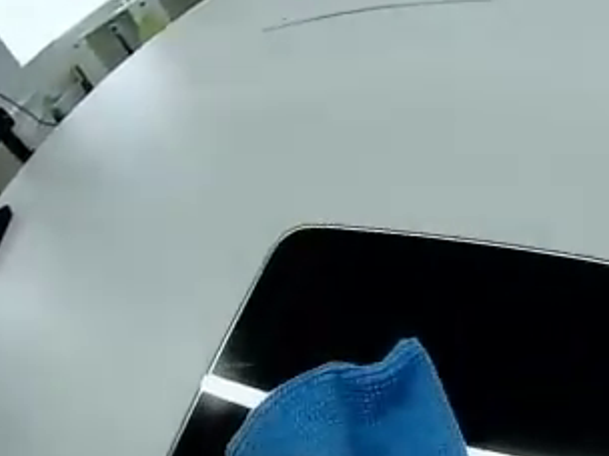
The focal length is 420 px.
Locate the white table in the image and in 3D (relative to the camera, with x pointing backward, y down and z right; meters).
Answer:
[455, 95], at (-0.260, -0.093, 0.098)

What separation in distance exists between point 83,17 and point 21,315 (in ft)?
15.60

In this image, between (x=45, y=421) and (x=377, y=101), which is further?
(x=377, y=101)

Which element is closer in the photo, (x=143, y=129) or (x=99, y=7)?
(x=143, y=129)

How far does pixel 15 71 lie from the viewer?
11.167 feet

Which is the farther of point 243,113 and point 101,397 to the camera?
point 243,113

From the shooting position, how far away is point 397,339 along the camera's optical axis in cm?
15.3

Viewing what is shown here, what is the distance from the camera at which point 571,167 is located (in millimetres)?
186

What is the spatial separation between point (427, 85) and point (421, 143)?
2.82 inches

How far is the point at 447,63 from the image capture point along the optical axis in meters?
0.29

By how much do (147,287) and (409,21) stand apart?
1.112 feet

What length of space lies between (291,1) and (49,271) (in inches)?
19.64

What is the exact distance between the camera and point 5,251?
40.8 cm

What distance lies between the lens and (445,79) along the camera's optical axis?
27.8 centimetres

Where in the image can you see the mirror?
(535, 415)

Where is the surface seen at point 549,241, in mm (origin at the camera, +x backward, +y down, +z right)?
(-162, 1, 106)

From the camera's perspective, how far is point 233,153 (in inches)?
11.99

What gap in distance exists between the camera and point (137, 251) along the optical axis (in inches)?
10.65

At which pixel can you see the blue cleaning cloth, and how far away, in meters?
(355, 435), 0.106 meters

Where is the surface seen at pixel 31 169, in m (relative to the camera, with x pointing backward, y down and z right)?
(-0.583, -0.120, -0.439)
